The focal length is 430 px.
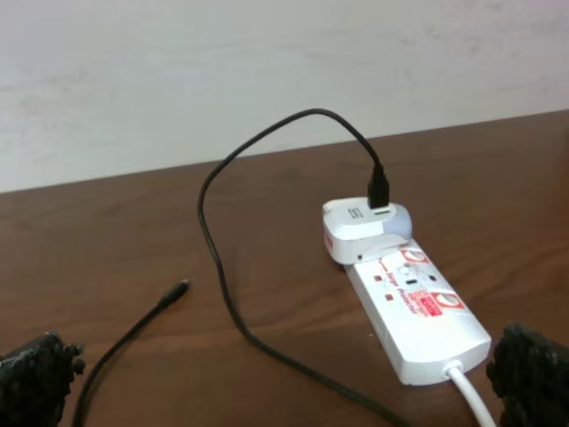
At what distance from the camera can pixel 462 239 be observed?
1.366ft

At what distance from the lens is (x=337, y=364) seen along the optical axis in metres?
0.301

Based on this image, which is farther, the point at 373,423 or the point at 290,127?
the point at 290,127

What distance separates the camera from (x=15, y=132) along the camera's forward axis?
0.549 meters

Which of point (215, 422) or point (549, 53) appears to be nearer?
point (215, 422)

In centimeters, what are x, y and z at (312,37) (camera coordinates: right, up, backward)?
(3.7, 22.9, -55.7)

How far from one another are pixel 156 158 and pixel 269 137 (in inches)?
6.46

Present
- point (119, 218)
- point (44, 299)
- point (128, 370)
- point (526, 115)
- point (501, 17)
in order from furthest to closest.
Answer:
1. point (526, 115)
2. point (501, 17)
3. point (119, 218)
4. point (44, 299)
5. point (128, 370)

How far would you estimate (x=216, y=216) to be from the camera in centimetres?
49.0

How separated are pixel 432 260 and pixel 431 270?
2.17 inches

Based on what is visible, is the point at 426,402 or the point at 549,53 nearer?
the point at 426,402

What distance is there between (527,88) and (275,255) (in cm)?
49.6

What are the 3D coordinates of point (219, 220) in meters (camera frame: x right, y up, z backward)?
(-0.074, -0.008, -0.481)

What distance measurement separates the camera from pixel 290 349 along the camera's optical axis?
1.036ft

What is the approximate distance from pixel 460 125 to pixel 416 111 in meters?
0.079

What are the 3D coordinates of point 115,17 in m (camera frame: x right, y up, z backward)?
(-0.203, 0.235, -0.504)

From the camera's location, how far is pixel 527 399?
0.283 feet

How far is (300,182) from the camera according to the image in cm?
54.4

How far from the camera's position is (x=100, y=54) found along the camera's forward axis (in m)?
0.521

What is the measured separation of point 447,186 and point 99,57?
0.450m

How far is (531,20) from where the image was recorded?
0.600 metres

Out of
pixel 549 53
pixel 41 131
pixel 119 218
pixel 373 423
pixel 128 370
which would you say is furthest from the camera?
pixel 549 53

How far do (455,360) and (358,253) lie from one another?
0.358 feet
